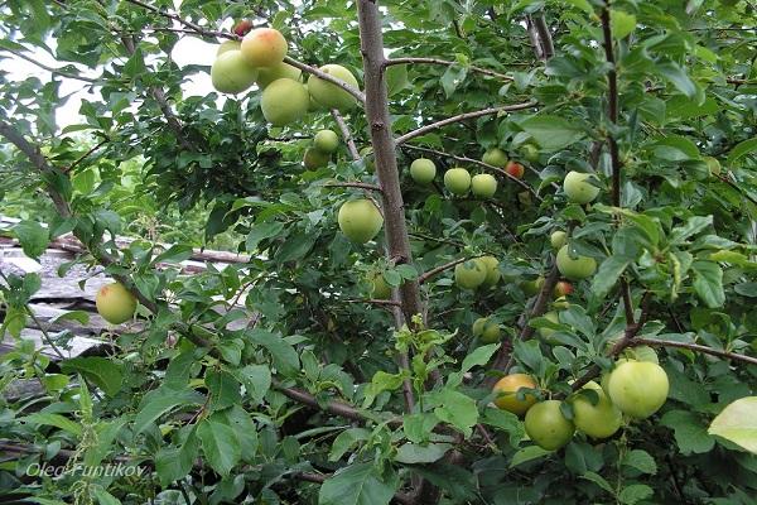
1. the unripe apple located at <332, 90> how wide
Roughly is fine.
approximately 42 millimeters
2. What's the actual width across the small green fruit located at <284, 102>? Roughly is fine.
approximately 37 millimeters
3. The apple cluster located at <586, 403> length? Roughly is fine.
approximately 129 millimeters
4. I want to know how far the fruit-laden branch located at <477, 163> is from the camera. Roughly is fine.
approximately 1083 millimeters
5. With the gripper opened to 94 millimeters, will the green apple located at <639, 388> fit between the fingers? (yes/no)
yes
